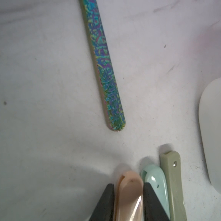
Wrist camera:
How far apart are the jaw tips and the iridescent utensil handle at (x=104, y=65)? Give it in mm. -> Around 84 millimeters.
